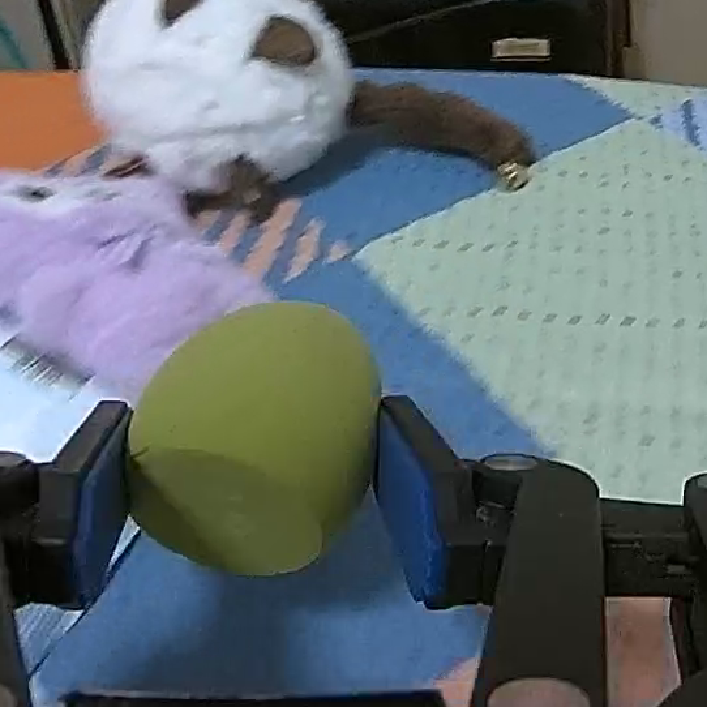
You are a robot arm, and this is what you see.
Input: If the camera had to face away from the white plush animal, which way would it rotate, left or right?
a. right
b. left
Output: a
Input: Pulled directly away from the camera, would the olive-green sponge lead the way ahead of the white plush animal?
a. yes
b. no
Output: b
Input: Suppose the image is rotated 180 degrees. Which of the olive-green sponge or the white plush animal would end up nearer the bottom edge?
a. the olive-green sponge
b. the white plush animal
Output: b
Input: Someone mistakenly called the bigger of these two the smaller one. Which did they call smaller, the white plush animal or the olive-green sponge?
a. the olive-green sponge
b. the white plush animal
Output: b
Input: Moving straight from the camera at a steady speed, which of the olive-green sponge or the white plush animal would be reached sooner?
a. the olive-green sponge
b. the white plush animal
Output: a
